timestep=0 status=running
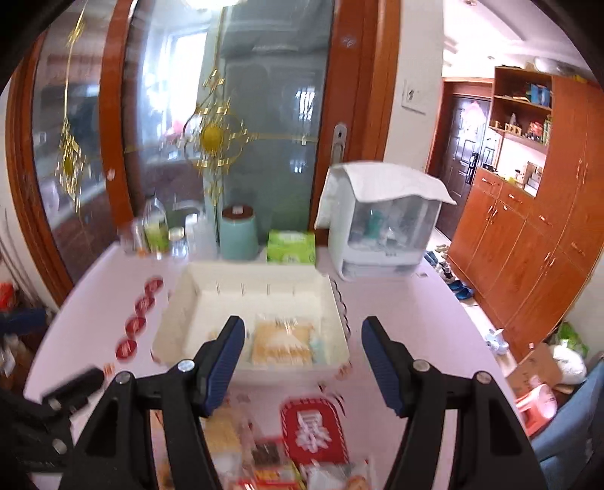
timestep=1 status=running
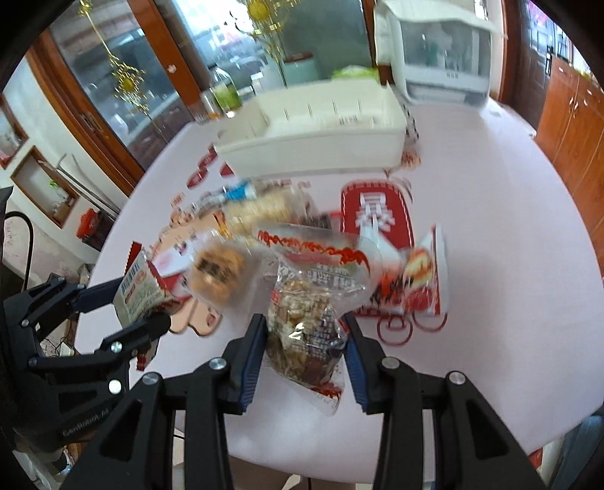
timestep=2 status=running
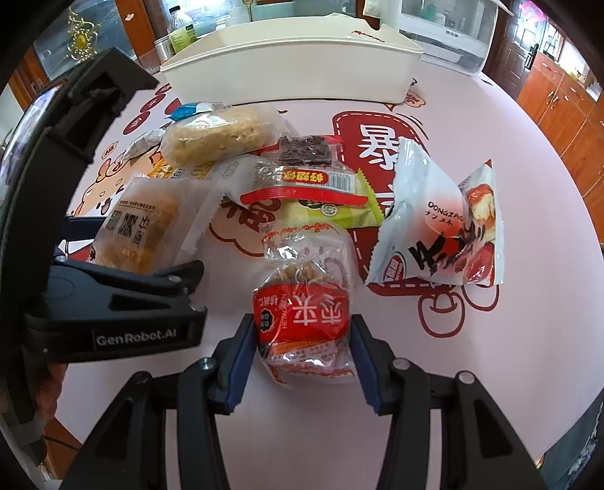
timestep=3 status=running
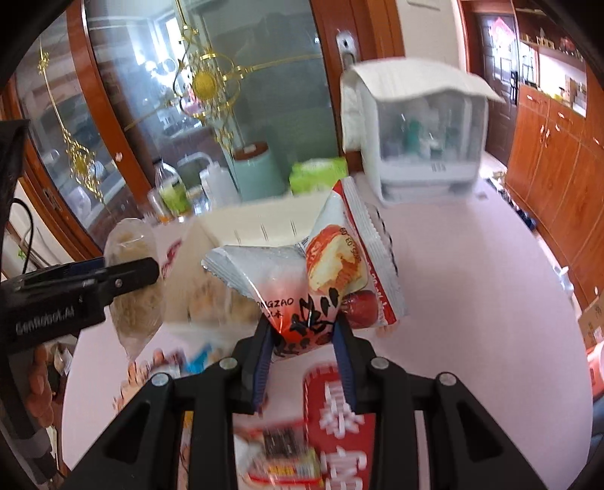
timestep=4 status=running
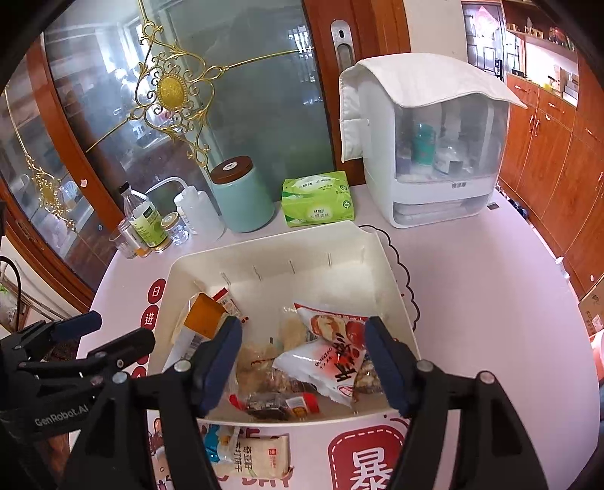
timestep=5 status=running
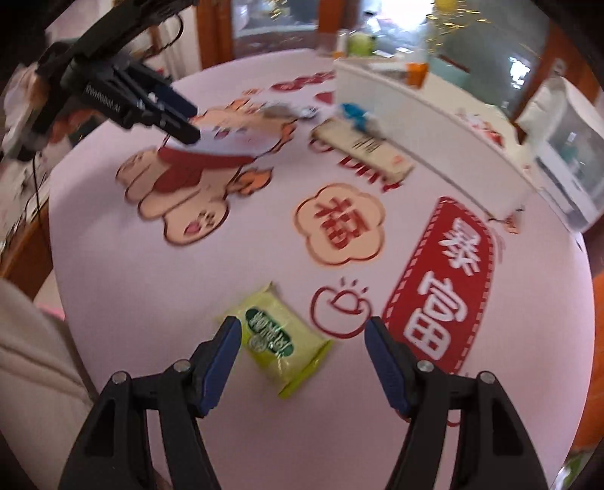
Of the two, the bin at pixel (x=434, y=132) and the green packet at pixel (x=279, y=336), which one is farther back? My answer is the bin.
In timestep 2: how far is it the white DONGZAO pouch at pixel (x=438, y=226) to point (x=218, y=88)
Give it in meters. ~0.272 m
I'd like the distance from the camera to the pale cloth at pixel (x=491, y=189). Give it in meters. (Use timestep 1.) Somewhere near 0.268 m.
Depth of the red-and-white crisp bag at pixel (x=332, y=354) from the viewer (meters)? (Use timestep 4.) Close to 0.201 m.
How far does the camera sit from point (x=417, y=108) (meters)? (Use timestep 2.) I'd say 0.222 m.
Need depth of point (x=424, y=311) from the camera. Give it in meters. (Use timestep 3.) It's roughly 0.293 m from the lens.
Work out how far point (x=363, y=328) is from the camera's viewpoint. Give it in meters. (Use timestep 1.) Depth: 0.230 m.
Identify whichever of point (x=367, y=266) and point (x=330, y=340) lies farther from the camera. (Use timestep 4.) Point (x=367, y=266) is further away.
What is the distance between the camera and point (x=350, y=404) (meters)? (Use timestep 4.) Looks like 0.195 m.
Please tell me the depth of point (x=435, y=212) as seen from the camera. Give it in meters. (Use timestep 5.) Close to 0.213 m.
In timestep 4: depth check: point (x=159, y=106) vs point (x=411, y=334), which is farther Point (x=159, y=106) sits farther back.
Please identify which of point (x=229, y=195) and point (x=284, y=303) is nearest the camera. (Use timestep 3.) Point (x=284, y=303), it seems.
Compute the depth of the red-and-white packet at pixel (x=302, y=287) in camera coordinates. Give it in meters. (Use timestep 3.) Estimated at 0.109 m.
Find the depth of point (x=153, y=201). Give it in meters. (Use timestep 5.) Around 0.194 m.
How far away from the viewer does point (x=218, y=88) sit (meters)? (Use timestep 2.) Maybe 0.204 m.
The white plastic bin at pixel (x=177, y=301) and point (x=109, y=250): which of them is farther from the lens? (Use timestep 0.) Point (x=109, y=250) lies farther out.
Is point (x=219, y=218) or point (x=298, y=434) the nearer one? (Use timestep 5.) Going with point (x=298, y=434).
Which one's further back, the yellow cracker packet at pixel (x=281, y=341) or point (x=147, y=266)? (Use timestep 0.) Point (x=147, y=266).
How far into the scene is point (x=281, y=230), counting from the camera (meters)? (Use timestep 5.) 0.186 m.
